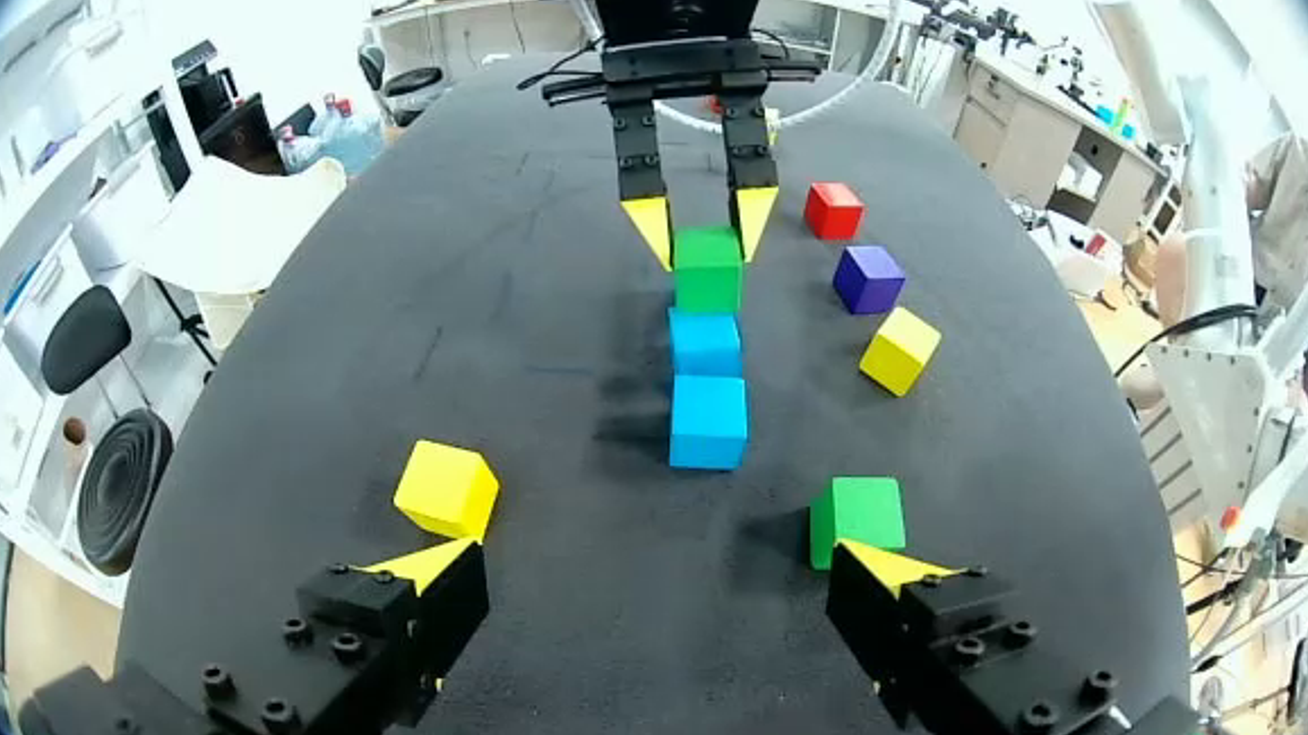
Determine the physical width of the blue cube at [711, 417]. Tell me briefly.
Answer: 3.0 cm
Estimate depth: the green cube at [707, 254]. Answer in a sentence.
Answer: I'd estimate 21.4 cm.
Would a 1.5 cm slot accommodate the green cube at [707, 254] widthwise?
Answer: No.
For this image, determine the depth of the yellow cube at [908, 340]. Tell me briefly.
Answer: Roughly 22.3 cm.
How far apart, point to point, are the purple cube at [867, 277] and the green cube at [707, 254]? Tell me briefly.
Answer: Around 10.6 cm.
depth check: the blue cube at [711, 417] vs the purple cube at [867, 277], which is farther
Answer in a sentence.
Answer: The purple cube is further away.
